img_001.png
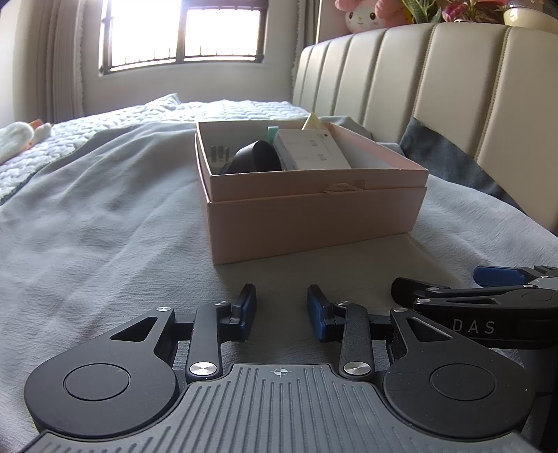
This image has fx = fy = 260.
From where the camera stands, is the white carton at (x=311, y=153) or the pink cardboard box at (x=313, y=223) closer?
the pink cardboard box
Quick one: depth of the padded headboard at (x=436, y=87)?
37.1 centimeters
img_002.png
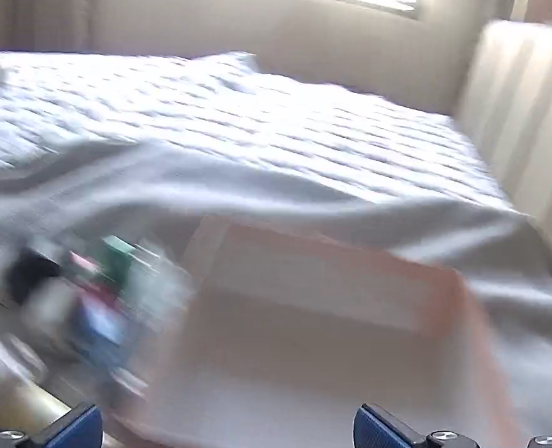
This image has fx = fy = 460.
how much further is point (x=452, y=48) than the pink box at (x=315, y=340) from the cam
159.7 centimeters
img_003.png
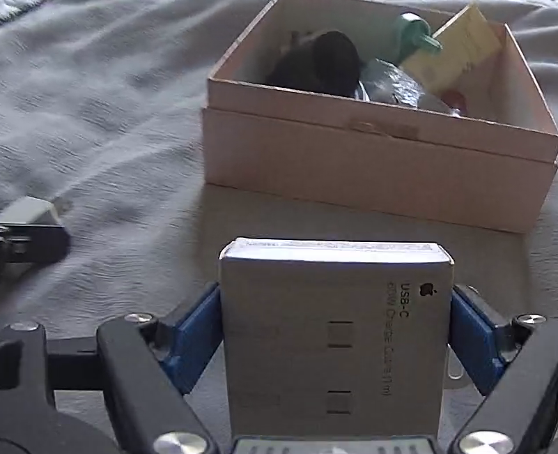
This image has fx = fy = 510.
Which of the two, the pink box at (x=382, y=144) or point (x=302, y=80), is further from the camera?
point (x=302, y=80)
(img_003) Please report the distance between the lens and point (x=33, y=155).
32.1 centimeters
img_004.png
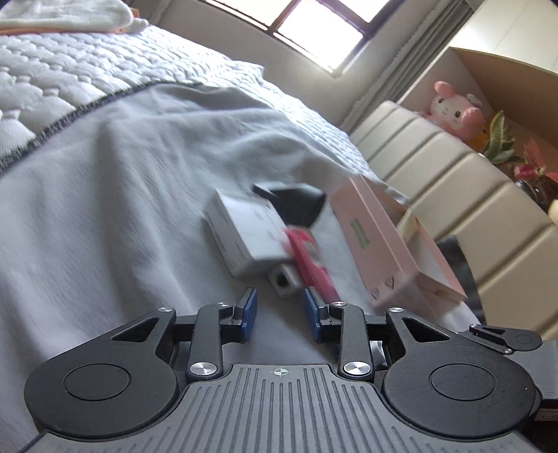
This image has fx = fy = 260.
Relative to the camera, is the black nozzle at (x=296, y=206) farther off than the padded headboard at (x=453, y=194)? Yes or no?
no
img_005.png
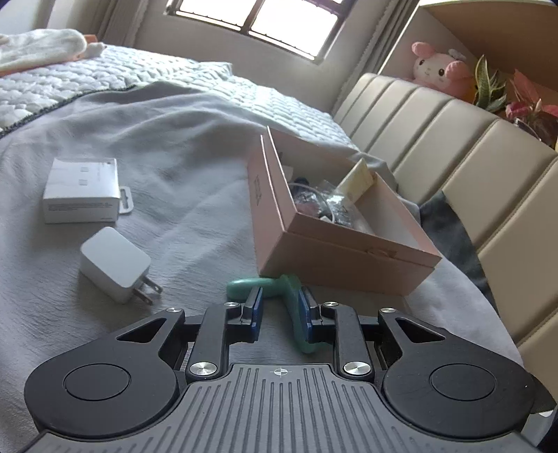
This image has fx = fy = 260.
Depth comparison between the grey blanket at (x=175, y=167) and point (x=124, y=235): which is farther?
the grey blanket at (x=175, y=167)
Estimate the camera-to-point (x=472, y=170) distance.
42.6 centimeters
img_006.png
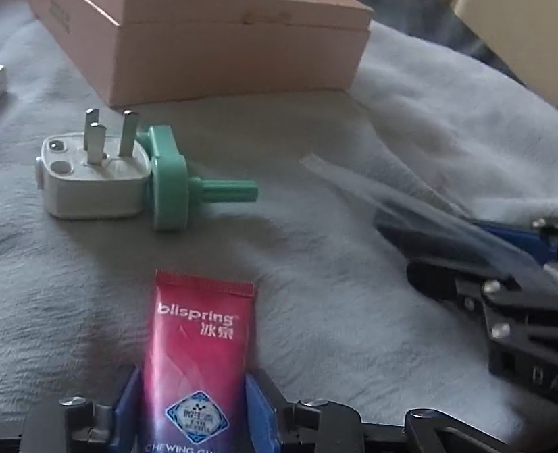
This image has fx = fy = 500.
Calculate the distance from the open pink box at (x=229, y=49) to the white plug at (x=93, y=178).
15.0 centimeters
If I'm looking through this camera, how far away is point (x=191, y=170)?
24.1 centimeters
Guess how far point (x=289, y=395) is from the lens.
15.7 centimeters
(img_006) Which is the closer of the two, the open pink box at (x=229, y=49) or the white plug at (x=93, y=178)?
the white plug
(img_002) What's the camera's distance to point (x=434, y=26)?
192.0 centimeters
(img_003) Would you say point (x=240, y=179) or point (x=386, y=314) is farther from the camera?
point (x=240, y=179)
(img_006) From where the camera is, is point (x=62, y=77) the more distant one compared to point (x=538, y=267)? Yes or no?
yes
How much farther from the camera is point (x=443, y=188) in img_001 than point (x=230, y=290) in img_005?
13.5 centimeters
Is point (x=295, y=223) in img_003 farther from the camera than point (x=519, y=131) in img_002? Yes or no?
no
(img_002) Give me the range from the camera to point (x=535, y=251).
52.1 centimeters
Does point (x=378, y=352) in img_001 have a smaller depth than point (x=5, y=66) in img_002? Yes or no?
yes
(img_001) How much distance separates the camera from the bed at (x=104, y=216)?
22.4 centimeters
